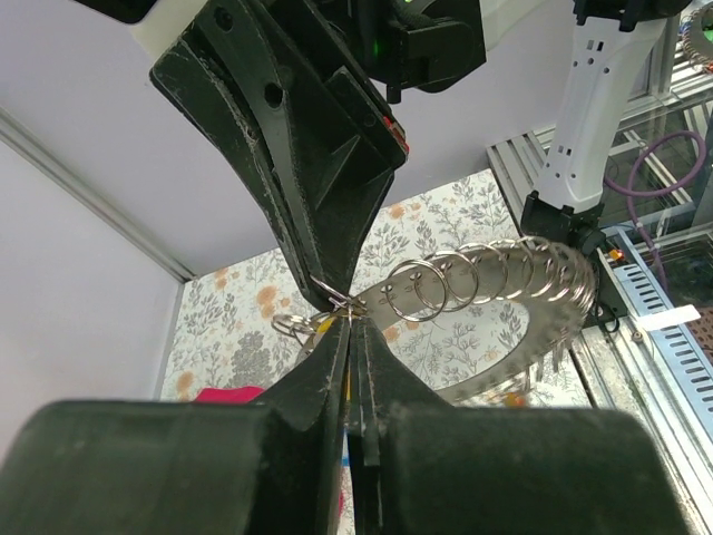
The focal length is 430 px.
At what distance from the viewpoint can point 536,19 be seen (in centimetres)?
66.0

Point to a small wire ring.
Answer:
[292, 326]

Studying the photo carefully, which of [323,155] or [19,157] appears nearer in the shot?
[323,155]

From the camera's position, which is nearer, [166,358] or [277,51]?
[277,51]

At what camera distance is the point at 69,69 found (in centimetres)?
66.3

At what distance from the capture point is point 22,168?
2.399 ft

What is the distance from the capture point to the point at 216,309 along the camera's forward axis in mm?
893

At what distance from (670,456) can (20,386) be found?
840 millimetres

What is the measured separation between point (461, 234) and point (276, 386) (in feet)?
2.25

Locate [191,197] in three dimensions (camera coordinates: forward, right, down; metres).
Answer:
(0.868, -0.338, -0.152)

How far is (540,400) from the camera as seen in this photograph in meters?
0.54

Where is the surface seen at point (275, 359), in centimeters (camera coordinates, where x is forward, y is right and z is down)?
(75.1, -14.4, 14.9)

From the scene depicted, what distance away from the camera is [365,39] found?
0.27 metres

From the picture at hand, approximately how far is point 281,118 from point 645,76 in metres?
0.81

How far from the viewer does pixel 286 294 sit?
32.75 inches

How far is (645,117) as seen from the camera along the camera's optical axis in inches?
28.82

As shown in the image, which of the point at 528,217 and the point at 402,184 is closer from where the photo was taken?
the point at 528,217

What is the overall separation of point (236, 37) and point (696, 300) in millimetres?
606
